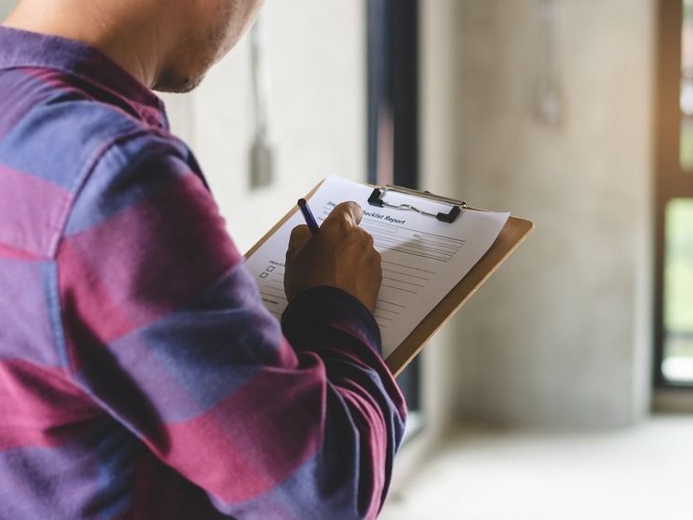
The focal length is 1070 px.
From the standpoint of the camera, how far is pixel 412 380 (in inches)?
129

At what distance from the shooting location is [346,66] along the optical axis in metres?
2.58

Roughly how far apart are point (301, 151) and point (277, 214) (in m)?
0.22

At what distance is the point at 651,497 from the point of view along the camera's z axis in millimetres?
2887

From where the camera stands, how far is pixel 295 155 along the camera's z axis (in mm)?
2301

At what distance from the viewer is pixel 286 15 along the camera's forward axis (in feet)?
7.26

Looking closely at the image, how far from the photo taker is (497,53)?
3449 millimetres

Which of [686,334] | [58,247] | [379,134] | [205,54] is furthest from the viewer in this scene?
[686,334]

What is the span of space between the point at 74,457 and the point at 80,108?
0.21m

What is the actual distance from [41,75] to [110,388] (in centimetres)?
20

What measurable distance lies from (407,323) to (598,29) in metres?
2.74

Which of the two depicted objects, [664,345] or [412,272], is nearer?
[412,272]

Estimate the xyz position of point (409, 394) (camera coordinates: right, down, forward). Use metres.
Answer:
(0.20, 0.42, 3.32)

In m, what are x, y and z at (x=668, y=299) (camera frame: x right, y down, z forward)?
(1.09, 0.13, 3.63)

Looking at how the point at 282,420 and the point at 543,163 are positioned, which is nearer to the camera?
the point at 282,420

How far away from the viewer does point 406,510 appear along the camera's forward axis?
284 centimetres

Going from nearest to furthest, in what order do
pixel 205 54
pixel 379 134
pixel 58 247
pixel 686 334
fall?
pixel 58 247 → pixel 205 54 → pixel 379 134 → pixel 686 334

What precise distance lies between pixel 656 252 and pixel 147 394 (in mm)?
3198

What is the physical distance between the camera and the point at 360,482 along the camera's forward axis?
684 mm

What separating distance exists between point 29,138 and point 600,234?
300 cm

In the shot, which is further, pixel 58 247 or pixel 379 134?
pixel 379 134

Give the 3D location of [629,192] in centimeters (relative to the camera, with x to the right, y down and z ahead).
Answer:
(91, -22, 341)

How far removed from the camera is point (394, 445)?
74 centimetres
